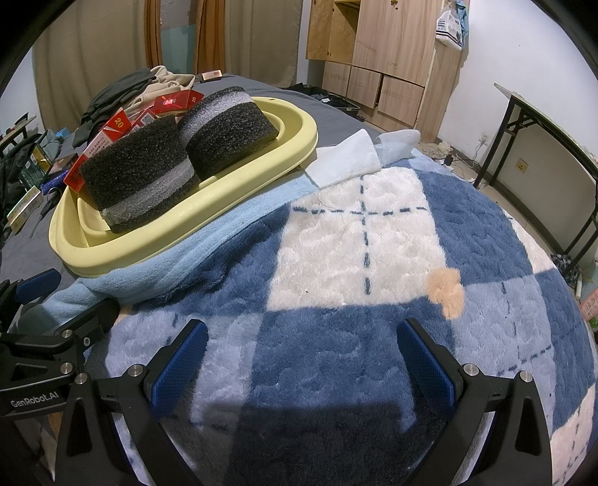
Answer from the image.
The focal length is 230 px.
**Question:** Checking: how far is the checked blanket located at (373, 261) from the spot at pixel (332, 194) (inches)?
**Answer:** 2.2 in

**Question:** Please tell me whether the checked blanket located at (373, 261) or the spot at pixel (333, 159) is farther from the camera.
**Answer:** The spot at pixel (333, 159)

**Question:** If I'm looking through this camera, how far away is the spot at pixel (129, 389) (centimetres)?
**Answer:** 5.1 cm

